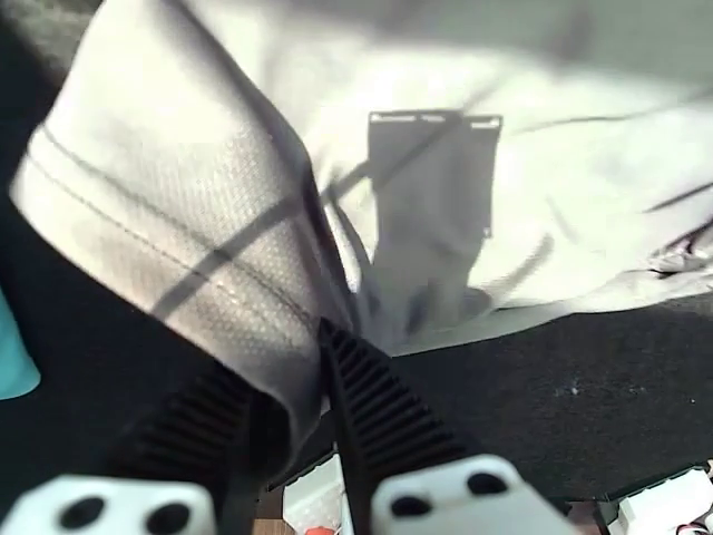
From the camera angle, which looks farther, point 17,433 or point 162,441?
point 17,433

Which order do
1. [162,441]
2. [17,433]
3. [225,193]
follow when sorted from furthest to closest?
1. [17,433]
2. [225,193]
3. [162,441]

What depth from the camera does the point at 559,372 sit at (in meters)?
0.225

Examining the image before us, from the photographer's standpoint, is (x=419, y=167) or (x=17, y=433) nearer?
(x=419, y=167)

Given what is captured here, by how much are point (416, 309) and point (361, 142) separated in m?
0.063

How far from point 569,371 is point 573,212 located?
3.73 inches

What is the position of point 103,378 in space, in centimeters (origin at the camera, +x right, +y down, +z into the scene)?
(-10.2, 5.0, 21.5)

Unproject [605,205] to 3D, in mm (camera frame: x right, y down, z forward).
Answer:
(81, -17, 159)

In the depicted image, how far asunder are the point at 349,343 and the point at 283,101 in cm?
6.5

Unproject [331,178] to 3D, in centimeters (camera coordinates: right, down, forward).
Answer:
(-0.4, -2.4, 14.7)

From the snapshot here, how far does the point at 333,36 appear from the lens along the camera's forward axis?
12.4cm

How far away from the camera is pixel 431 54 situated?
0.128m

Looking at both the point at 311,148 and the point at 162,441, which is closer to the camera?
the point at 162,441

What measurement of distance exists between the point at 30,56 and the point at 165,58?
0.133ft

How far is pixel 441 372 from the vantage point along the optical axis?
221mm

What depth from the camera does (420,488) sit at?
0.076 m

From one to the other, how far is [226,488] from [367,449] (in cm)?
2.4

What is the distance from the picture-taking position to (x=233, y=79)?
0.404 feet

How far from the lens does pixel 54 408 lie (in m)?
0.227

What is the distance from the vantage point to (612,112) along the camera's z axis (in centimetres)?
14.0

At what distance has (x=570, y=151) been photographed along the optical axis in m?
0.148

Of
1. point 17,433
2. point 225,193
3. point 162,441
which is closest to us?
point 162,441

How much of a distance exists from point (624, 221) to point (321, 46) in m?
0.110
